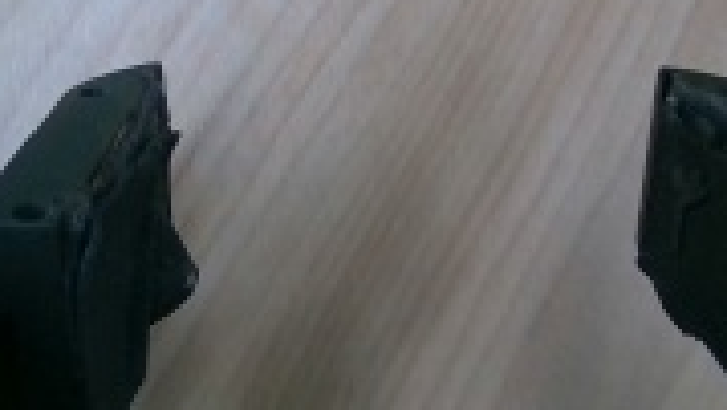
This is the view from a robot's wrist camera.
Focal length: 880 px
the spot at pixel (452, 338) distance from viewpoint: 126 mm
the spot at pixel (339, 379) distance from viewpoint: 122 mm
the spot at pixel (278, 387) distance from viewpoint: 120 mm
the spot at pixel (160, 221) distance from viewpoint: 91 mm
